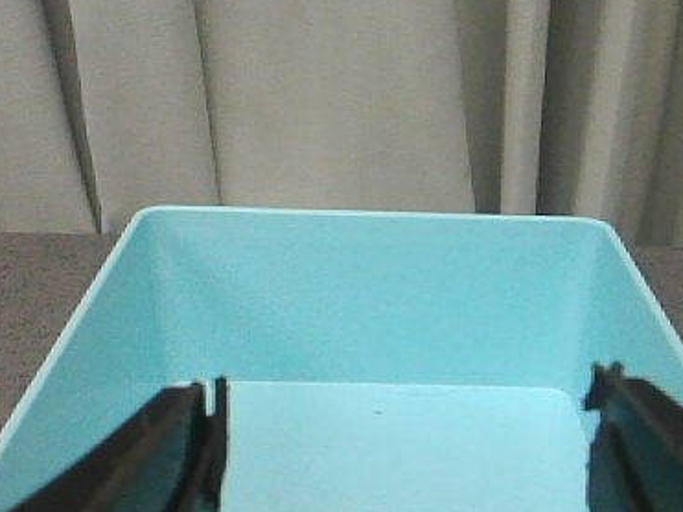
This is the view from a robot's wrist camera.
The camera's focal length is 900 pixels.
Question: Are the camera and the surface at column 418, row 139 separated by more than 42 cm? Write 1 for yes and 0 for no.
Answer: 1

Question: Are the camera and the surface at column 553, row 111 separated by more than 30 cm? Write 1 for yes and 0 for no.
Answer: 1

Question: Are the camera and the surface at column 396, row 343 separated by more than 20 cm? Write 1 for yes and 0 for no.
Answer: 1

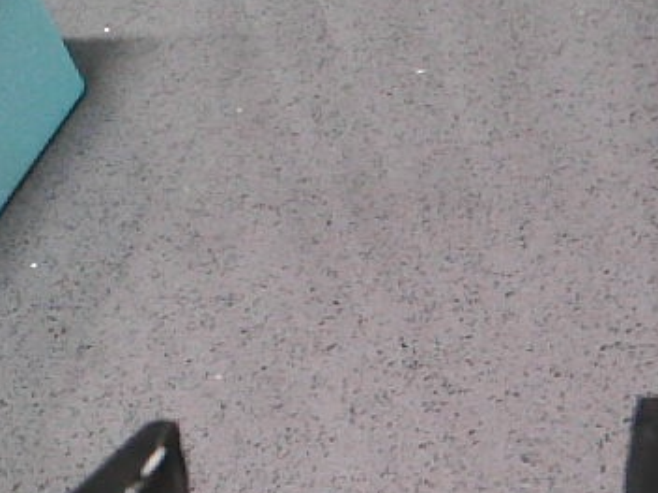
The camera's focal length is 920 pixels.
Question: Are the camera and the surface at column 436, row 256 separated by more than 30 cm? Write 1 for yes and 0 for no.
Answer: 1

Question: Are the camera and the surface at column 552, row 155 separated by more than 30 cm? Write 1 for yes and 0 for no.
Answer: 1

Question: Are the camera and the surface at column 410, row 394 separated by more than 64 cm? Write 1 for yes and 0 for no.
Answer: 0

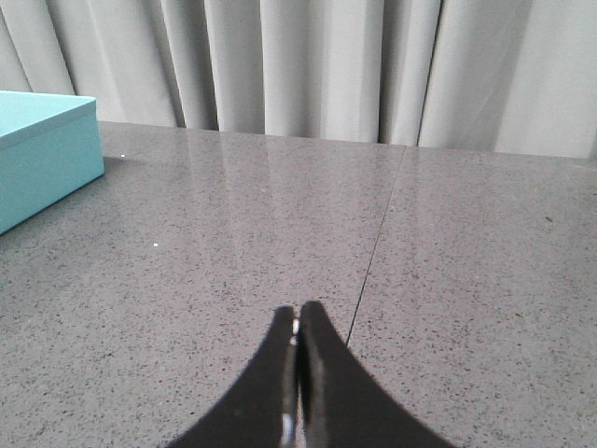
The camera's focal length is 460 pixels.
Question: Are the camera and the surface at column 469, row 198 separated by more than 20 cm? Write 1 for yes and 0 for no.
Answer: 1

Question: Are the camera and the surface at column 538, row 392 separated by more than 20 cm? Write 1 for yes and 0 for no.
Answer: 1

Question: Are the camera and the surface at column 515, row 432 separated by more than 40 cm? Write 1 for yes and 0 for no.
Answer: 0

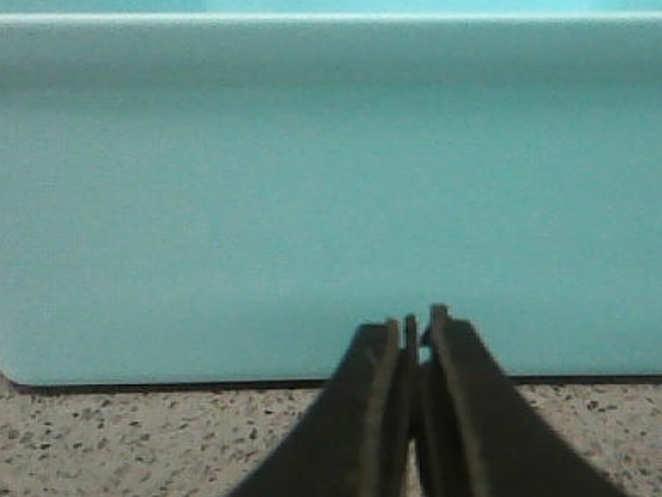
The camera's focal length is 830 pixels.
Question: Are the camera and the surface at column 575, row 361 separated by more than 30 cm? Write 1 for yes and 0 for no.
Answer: 0

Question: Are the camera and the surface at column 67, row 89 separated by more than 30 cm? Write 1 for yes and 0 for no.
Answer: 0

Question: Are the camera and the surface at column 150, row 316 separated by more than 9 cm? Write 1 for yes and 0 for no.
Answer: 1

